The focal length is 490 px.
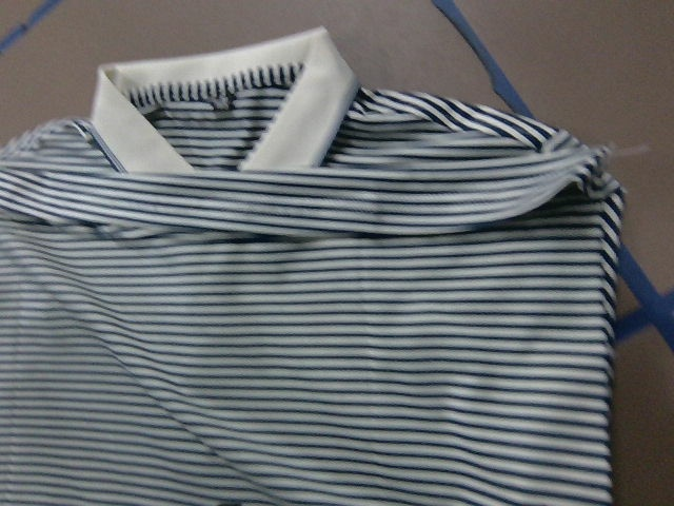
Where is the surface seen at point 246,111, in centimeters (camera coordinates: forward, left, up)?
(31.4, 5.9, 9.0)

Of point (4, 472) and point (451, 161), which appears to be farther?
point (4, 472)

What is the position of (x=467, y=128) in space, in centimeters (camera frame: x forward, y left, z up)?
(27.3, -7.2, 6.9)

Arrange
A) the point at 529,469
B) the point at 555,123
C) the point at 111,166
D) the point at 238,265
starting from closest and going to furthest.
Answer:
the point at 529,469 < the point at 555,123 < the point at 238,265 < the point at 111,166

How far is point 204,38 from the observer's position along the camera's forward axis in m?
0.337

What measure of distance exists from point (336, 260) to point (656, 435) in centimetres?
18.6

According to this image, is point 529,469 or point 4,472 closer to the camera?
point 529,469

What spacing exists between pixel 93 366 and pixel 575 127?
1.108ft

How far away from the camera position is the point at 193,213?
0.309 metres

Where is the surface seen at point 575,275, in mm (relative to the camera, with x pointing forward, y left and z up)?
(255, -124, -13)

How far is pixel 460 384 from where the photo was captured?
0.263m

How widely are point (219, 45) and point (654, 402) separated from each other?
0.333 metres

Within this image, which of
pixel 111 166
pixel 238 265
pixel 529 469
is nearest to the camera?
pixel 529 469

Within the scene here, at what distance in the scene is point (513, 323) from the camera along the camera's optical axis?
0.260m

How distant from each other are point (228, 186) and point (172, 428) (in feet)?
0.516

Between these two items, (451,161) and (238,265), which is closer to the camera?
(451,161)

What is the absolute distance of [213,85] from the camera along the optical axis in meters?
0.320

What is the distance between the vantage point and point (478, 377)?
261 millimetres

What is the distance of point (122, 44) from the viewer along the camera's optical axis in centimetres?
35.5

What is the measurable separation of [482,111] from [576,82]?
53 mm

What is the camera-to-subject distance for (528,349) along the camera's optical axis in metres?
0.256

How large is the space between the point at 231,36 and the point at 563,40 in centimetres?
21.0

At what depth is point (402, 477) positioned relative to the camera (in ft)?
0.870
